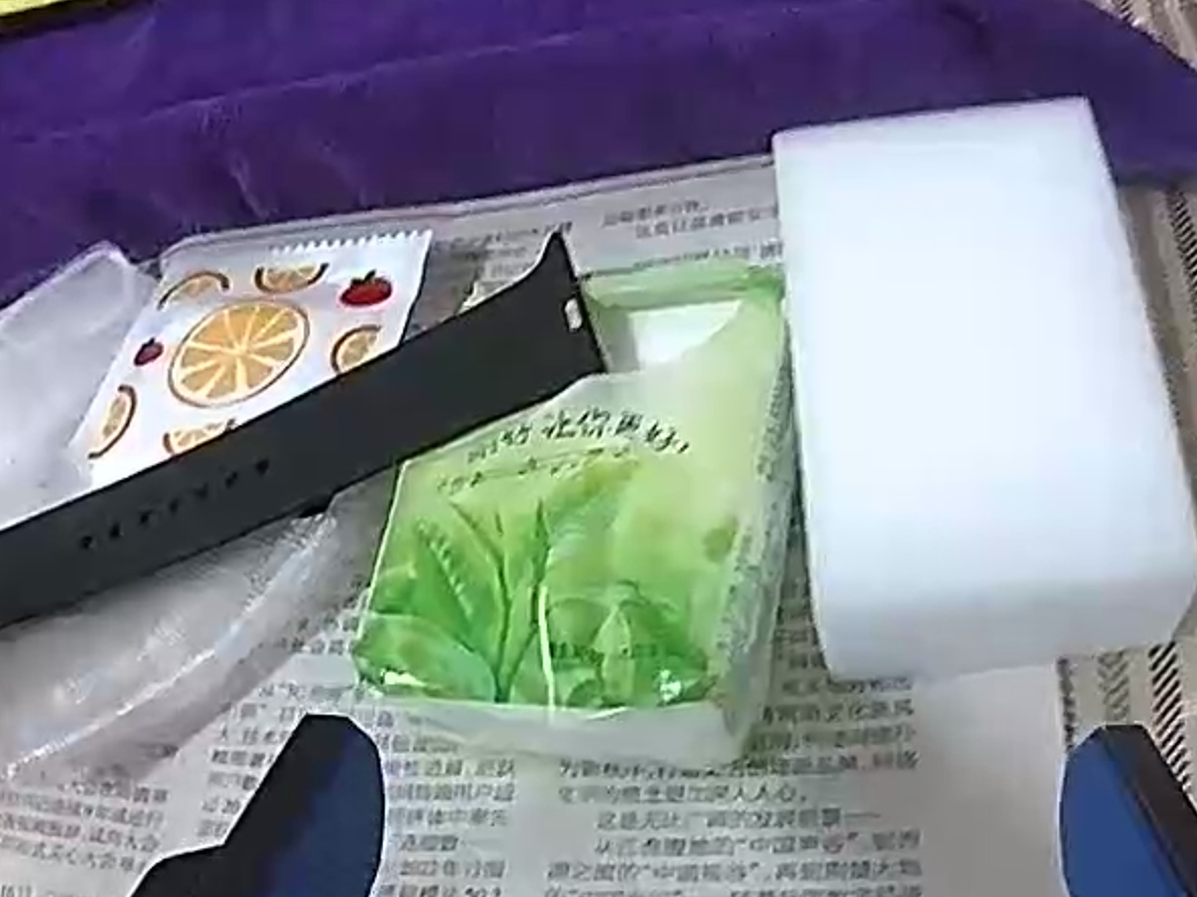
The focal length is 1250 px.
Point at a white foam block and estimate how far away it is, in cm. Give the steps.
Location: (995, 482)
Edges: (797, 411), (1159, 367)
Span in pixels = √((1159 - 797)² + (411 - 367)²) = 365 px
Physical span ≈ 5.0 cm
Depth = focal length · physical span / span in pixels = 1250 · 5.0 / 365 = 17.1 cm
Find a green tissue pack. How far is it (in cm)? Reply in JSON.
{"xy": [578, 576], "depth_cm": 16.3}
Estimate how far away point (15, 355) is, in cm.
22.4
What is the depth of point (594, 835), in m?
0.166
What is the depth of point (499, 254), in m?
0.229
